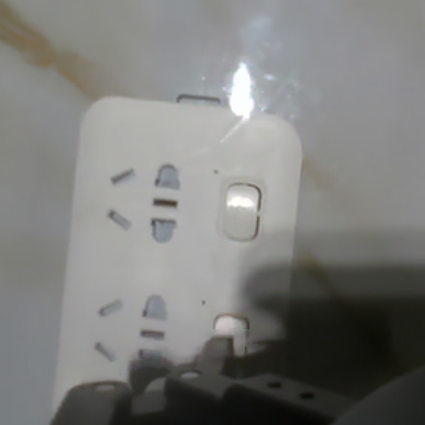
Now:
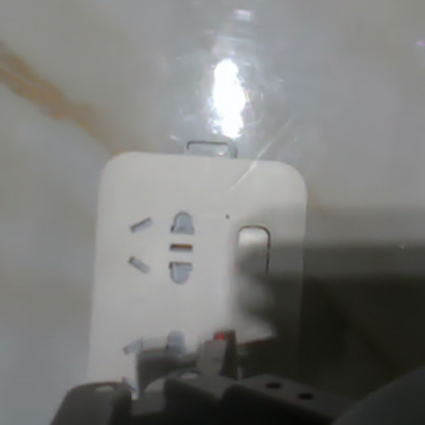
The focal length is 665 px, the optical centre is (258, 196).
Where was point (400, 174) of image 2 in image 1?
[403, 141]
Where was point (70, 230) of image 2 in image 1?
[50, 187]
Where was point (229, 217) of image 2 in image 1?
[218, 173]
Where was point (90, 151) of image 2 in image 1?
[75, 103]
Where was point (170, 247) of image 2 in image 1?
[153, 202]
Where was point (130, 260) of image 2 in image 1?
[110, 214]
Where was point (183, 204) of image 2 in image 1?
[168, 156]
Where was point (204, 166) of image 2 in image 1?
[193, 116]
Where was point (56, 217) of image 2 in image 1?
[36, 172]
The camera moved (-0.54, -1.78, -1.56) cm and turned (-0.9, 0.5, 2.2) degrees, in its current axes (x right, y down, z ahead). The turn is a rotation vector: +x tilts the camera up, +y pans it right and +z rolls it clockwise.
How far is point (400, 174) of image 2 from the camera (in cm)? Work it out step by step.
Same point in image 1: (403, 141)
Lens distortion: small
Corrected for the turn = (403, 141) rotated by (0.9, -0.5, -2.2) degrees = (395, 125)
Disparity in y = 125 - 174 = -49 px
Pixels from centre = 125 - 196 = -71 px
Depth = (focal length · move down - pixels from centre · move ahead) / disparity = (665 · (-1.78) - (-71) · (-1.56)) / (-49) = (-1183.7 - 110.76) / (-49) = -1294.46 / (-49) = 26.4 cm
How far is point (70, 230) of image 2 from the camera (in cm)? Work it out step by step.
Same point in image 1: (50, 187)
Lens distortion: small
Corrected for the turn = (50, 187) rotated by (0.9, -0.5, -2.2) degrees = (43, 185)
Disparity in y = 185 - 230 = -45 px
Pixels from centre = 185 - 196 = -11 px
Depth = (focal length · move down - pixels from centre · move ahead) / disparity = (665 · (-1.78) - (-11) · (-1.56)) / (-45) = (-1183.7 - 17.16) / (-45) = -1200.86 / (-45) = 26.7 cm
